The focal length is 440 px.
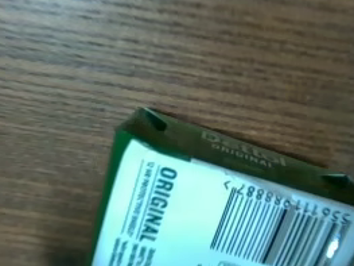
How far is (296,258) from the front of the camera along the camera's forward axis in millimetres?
89

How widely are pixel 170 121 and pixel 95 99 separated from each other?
2.0 centimetres

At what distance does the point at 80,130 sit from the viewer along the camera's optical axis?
115 mm

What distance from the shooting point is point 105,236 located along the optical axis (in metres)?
0.093

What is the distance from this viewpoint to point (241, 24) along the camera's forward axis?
0.104 m

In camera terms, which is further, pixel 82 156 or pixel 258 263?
pixel 82 156

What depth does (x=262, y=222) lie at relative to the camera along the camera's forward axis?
0.288ft

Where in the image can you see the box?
(218, 260)

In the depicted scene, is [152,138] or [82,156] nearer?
[152,138]

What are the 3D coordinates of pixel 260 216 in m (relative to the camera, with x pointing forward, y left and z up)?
(0.087, -0.017, -0.017)

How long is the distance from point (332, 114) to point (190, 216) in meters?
0.046

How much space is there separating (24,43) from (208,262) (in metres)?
0.069

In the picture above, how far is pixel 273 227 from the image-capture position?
0.288 ft

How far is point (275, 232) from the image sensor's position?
8.8 centimetres

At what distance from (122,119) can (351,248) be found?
0.203 ft

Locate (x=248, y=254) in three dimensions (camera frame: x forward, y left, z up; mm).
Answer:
(90, -15, -25)

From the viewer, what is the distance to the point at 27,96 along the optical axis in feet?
0.374
